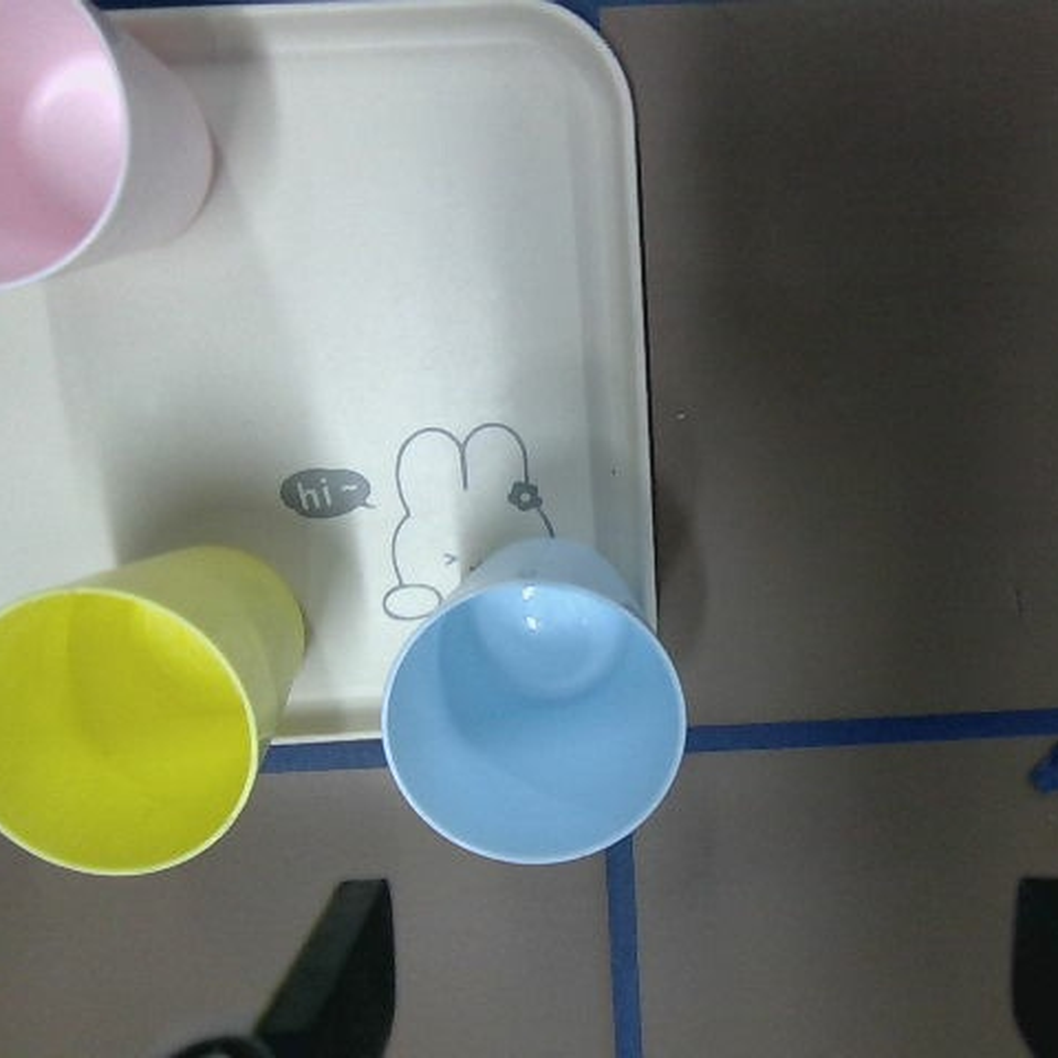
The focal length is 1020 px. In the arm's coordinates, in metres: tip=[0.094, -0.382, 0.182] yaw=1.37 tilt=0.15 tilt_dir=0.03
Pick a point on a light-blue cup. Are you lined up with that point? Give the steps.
Light-blue cup: pixel (532, 699)
Going straight down, the gripper lands at: (669, 665)
Error right in the image ≈ -0.039 m
Error up in the image ≈ -0.034 m
Image right, in the arm's axes = (cos(yaw), sin(yaw)) = (cos(1.37), sin(1.37)) = (0.199, 0.980)
Image up, in the arm's axes = (-sin(yaw), cos(yaw)) = (-0.980, 0.199)
Move = error right × image right + error up × image up = -0.039 × (0.199, 0.980) + (-0.034) × (-0.980, 0.199) = (0.026, -0.045) m
New position = tip + move = (0.094, -0.382) + (0.026, -0.045) = (0.120, -0.427) m
Length of the move = √(0.026² + (-0.045)²) = 0.052 m
Lined up (within 0.02 m)? 0.052 ≥ 0.02, so no
